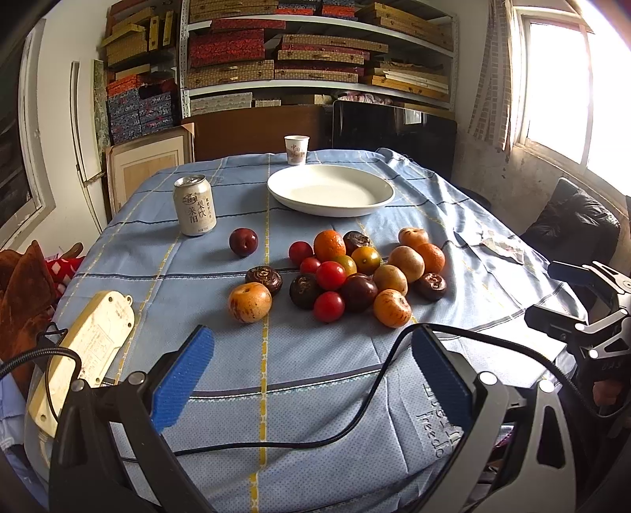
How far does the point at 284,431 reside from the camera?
14.3 centimetres

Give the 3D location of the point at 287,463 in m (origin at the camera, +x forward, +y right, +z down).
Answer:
(0.119, -0.016, 0.135)

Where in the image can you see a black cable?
(362, 410)

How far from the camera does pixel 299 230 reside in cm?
38.9

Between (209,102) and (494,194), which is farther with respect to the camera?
(494,194)

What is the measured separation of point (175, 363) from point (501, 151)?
73.28 inches

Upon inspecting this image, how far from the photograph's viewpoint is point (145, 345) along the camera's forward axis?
0.202 meters

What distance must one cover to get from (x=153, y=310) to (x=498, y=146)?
69.74 inches

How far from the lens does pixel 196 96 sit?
44.28 inches

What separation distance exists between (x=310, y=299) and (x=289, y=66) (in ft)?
4.962

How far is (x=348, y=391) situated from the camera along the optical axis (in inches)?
6.64

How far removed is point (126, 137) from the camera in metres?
1.131

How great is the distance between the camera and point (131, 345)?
198 millimetres

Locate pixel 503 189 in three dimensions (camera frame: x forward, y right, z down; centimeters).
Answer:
(120.8, 129.5, -47.6)

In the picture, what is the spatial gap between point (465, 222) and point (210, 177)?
64.8 cm

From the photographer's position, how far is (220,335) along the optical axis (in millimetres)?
225

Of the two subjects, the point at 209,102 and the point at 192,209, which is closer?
the point at 192,209

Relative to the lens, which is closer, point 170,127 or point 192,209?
point 192,209
